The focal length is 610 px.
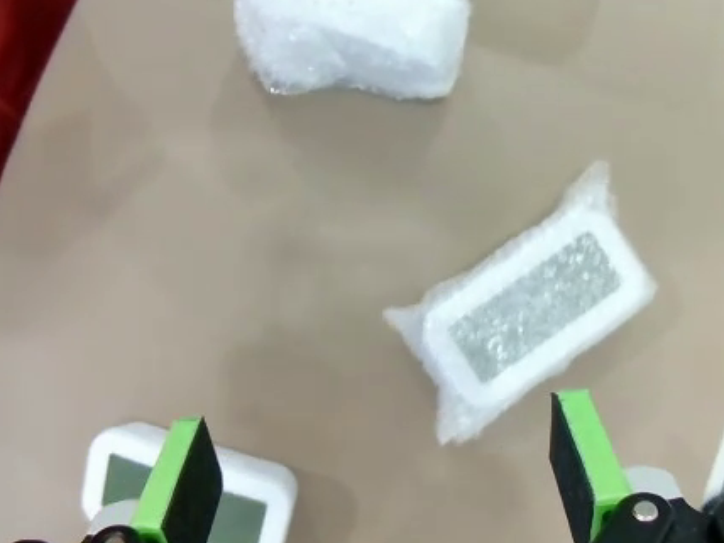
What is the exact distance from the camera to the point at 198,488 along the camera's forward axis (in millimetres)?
128

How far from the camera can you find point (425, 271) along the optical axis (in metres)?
0.42

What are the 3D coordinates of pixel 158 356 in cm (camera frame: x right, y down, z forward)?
(-14.4, 6.0, 41.6)

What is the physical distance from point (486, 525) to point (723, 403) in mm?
201

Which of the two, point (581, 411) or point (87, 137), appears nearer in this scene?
point (581, 411)

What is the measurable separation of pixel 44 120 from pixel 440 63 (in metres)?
0.31

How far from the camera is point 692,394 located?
1.325 feet

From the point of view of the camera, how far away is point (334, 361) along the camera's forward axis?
0.41 meters

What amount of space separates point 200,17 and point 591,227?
0.33 metres

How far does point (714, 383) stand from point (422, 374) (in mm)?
224

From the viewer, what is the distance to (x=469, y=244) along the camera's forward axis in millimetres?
418

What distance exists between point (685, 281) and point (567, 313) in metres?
0.13

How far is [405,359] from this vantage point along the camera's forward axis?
412 mm

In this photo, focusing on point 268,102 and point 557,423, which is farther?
point 268,102

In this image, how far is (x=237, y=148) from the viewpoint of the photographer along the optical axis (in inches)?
16.85

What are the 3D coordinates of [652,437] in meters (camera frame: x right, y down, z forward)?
(0.210, 0.122, 0.402)

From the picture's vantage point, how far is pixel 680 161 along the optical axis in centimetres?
41.9

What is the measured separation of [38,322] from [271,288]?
18.5 cm

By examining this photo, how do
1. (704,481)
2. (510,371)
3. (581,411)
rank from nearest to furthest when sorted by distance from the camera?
(581,411), (510,371), (704,481)

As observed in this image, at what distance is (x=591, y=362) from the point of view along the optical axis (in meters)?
0.41

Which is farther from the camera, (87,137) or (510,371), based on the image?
(87,137)

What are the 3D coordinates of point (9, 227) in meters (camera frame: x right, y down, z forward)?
(-0.277, -0.032, 0.428)

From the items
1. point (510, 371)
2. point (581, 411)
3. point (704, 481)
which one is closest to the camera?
point (581, 411)
